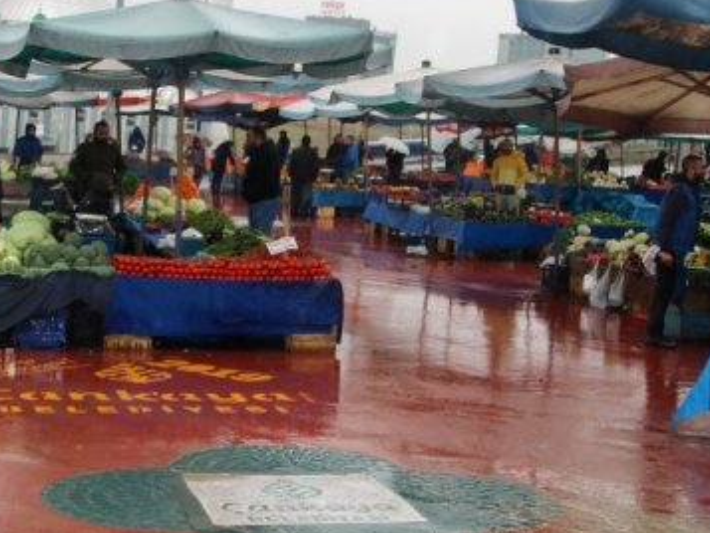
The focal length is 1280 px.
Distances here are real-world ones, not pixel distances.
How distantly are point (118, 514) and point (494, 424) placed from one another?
3600 mm

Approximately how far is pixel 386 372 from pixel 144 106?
70.1 feet

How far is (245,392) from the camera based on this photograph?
982cm

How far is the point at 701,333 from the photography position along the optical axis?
46.9 feet

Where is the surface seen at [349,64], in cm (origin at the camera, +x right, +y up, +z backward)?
(-6, 203, -1286)

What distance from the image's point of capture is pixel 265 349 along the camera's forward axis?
11.8 meters

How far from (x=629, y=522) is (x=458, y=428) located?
219 centimetres

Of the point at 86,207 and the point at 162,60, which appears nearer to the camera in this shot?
the point at 162,60

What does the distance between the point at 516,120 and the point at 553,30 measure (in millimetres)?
12017

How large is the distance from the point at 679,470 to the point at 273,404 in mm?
2885

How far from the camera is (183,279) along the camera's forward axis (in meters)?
11.2

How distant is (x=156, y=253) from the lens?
13546 millimetres

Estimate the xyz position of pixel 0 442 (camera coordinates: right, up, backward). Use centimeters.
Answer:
(-220, -109, -785)

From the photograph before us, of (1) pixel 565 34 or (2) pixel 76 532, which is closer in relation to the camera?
(2) pixel 76 532

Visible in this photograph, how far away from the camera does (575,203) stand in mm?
27728

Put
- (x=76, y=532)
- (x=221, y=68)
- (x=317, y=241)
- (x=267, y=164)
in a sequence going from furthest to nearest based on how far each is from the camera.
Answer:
(x=317, y=241), (x=267, y=164), (x=221, y=68), (x=76, y=532)

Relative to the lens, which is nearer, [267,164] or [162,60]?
[162,60]

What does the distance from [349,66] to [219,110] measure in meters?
17.6

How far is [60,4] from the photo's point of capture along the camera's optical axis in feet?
122

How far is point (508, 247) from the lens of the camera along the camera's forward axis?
2177 centimetres

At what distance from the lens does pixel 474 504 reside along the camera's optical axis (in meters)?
7.23

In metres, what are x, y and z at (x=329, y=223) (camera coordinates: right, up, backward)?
(-0.59, 0.97, -28.90)

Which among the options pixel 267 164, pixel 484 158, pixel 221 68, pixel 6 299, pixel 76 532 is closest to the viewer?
pixel 76 532
